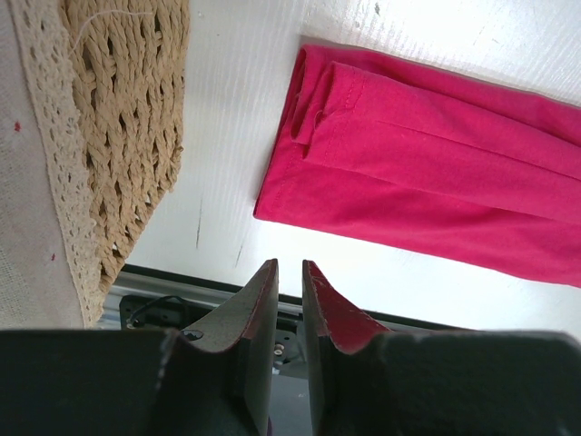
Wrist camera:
Query: To shove the pink cloth near column 400, row 153 toward the middle of the image, which side of it do you press on, left or right?
Result: right
Query: To protect a centred gripper from the woven basket near column 128, row 58, on which side should a bumper pad go, left or right?
Result: left
